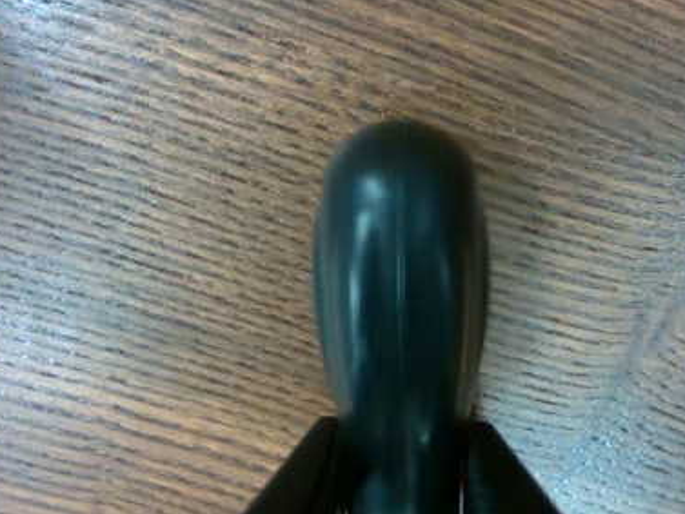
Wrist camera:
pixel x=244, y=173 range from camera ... 0.088 meters
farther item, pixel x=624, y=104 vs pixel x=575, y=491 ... pixel x=575, y=491
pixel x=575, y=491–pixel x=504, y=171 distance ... 0.059 meters
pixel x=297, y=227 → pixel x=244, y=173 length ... 0.011 meters
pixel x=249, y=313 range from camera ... 0.096 meters
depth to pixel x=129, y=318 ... 0.099 meters
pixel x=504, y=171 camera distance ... 0.083 meters
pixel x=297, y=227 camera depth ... 0.090 meters
